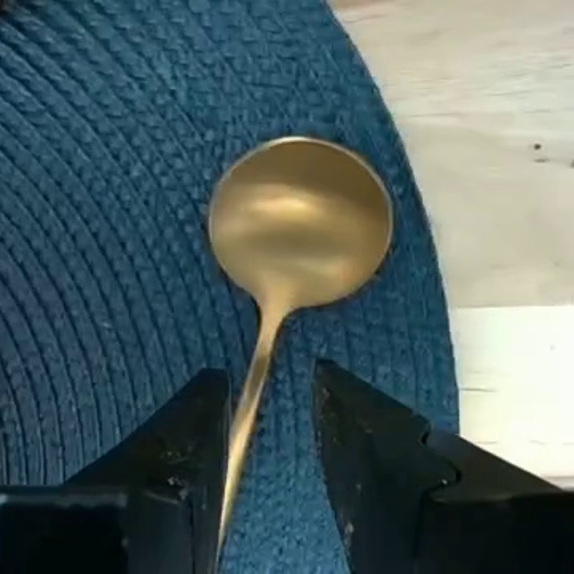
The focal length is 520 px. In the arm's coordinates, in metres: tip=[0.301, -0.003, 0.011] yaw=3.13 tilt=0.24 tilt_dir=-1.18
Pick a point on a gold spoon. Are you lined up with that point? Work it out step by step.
Gold spoon: pixel (287, 254)
Spot straight below the gripper: (278, 353)
Offset right in the image ≈ 0.003 m
Offset up in the image ≈ 0.025 m
Image right, in the arm's axes = (cos(yaw), sin(yaw)) = (cos(3.13), sin(3.13)) = (-1.000, 0.012)
Image up, in the arm's axes = (-sin(yaw), cos(yaw)) = (-0.012, -1.000)
Move = offset right × image right + offset up × image up = 0.003 × (-1.000, 0.012) + 0.025 × (-0.012, -1.000) = (-0.003, -0.025) m
New position = tip + move = (0.301, -0.003) + (-0.003, -0.025) = (0.298, -0.028) m
Length of the move = √((-0.003)² + (-0.025)²) = 0.025 m
Lined up (within 0.02 m)? 0.025 ≥ 0.02, so no
